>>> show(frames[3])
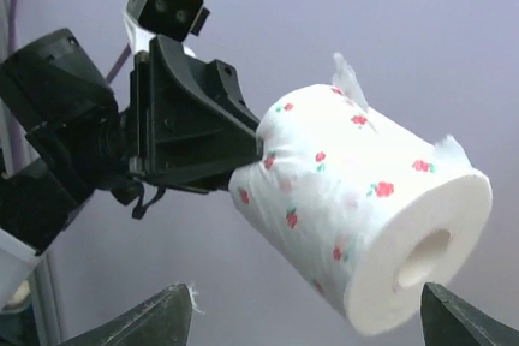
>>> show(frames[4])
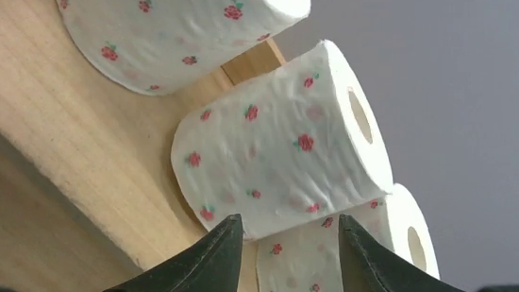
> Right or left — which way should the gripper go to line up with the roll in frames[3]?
Right
